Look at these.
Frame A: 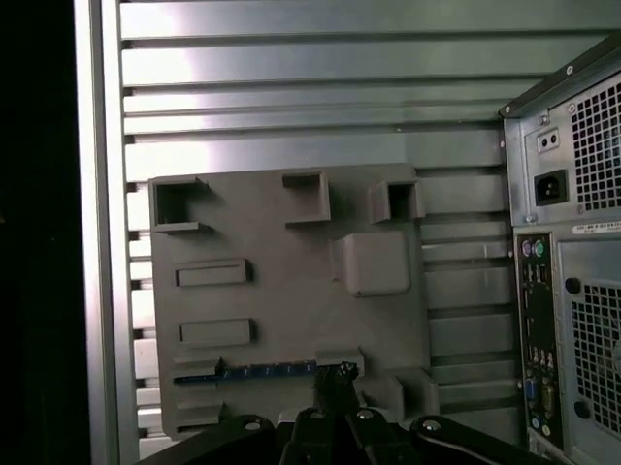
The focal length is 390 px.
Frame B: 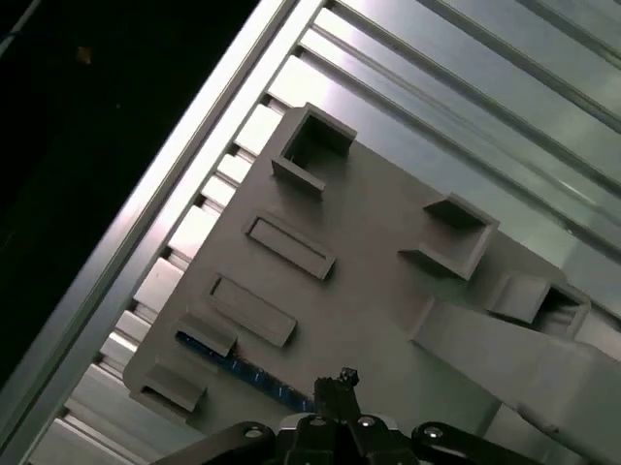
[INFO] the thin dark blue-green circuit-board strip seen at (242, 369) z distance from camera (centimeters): 22
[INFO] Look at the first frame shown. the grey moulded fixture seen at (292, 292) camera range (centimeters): 31
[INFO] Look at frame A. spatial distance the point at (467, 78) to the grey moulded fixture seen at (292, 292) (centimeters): 24
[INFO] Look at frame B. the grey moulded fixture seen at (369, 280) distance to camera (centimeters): 24
